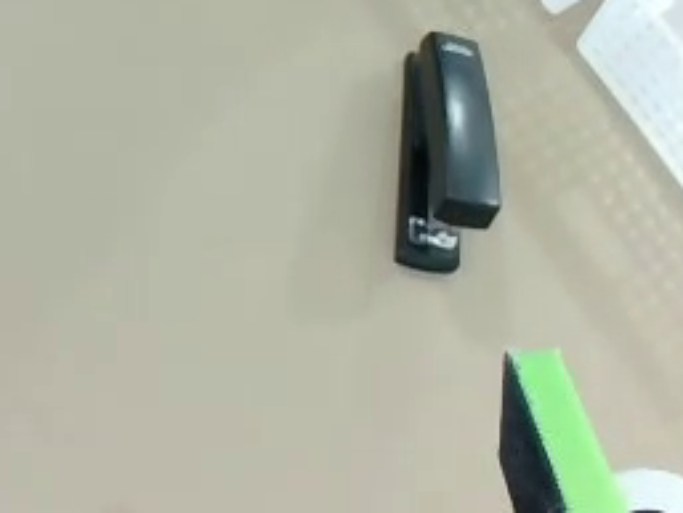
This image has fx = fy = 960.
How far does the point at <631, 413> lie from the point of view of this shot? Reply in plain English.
49.0 cm.

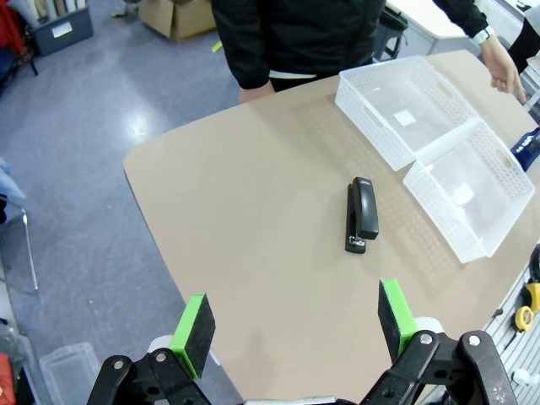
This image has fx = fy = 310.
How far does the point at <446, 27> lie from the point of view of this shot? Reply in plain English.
95.4 cm.

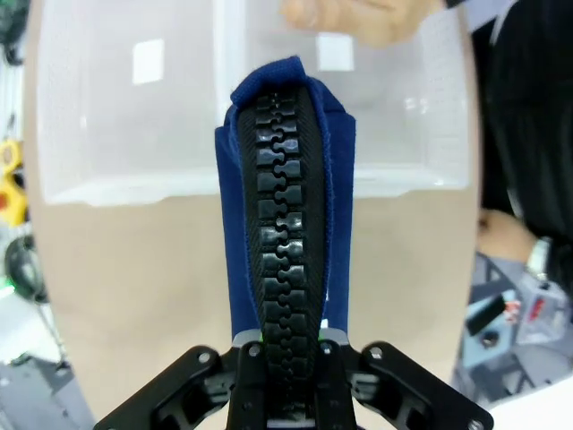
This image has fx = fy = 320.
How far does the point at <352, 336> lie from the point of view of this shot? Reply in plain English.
38.4 cm.

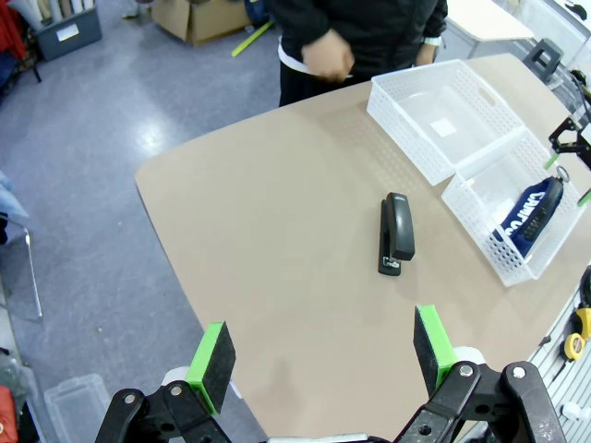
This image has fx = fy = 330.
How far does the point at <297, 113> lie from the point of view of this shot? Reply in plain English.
57.1 cm.

